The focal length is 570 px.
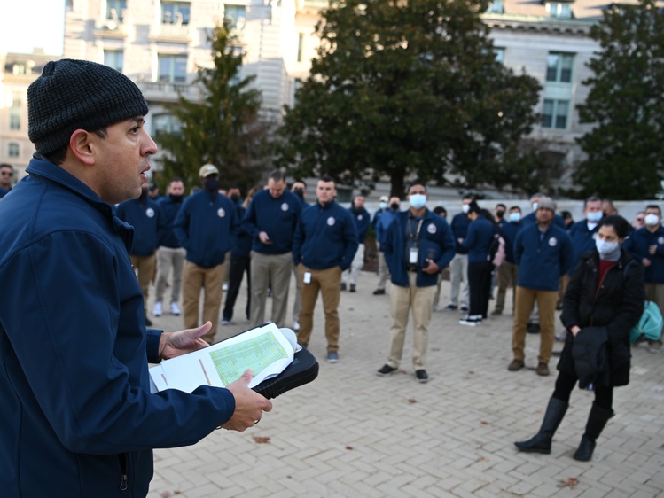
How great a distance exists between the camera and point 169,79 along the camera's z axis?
42.4 metres

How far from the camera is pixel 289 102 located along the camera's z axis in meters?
42.5

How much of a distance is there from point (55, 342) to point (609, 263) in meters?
5.06

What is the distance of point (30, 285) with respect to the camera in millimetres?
1420

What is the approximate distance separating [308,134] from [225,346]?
27.3 m

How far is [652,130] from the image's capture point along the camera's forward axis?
33887 mm

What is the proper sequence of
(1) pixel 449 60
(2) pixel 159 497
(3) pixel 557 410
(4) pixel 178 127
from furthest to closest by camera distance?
1. (4) pixel 178 127
2. (1) pixel 449 60
3. (3) pixel 557 410
4. (2) pixel 159 497

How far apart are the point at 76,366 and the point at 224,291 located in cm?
1195

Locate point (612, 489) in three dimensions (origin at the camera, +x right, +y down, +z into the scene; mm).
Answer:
(2250, 1937, 4682)

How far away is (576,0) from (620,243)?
47197 millimetres

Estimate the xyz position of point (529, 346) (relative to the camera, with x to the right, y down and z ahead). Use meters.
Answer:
(3.38, 1.67, 9.93)

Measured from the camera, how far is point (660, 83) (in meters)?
34.0

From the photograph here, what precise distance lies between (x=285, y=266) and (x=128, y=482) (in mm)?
7214

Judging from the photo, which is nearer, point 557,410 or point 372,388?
point 557,410

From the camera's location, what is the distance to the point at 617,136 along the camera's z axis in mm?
34640

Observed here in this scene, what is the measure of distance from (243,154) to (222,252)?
69.0 ft

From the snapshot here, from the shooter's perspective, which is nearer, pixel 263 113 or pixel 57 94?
pixel 57 94

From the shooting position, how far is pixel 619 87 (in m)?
34.9

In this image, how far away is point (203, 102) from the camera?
27339 mm

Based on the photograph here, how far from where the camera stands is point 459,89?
26.9 m

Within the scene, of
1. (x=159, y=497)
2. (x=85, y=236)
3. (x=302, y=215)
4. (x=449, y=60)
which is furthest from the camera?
(x=449, y=60)

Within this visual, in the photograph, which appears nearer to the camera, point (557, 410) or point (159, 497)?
point (159, 497)

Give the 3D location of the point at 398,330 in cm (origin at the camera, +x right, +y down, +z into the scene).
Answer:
(87, 107, 758)
